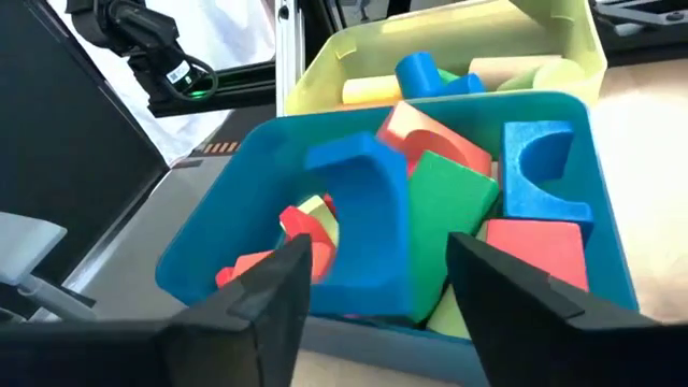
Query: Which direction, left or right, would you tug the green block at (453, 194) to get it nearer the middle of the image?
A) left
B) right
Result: A) left
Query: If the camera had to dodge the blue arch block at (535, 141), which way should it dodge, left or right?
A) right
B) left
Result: B) left
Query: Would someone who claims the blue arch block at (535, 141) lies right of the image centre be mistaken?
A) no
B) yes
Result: A) no
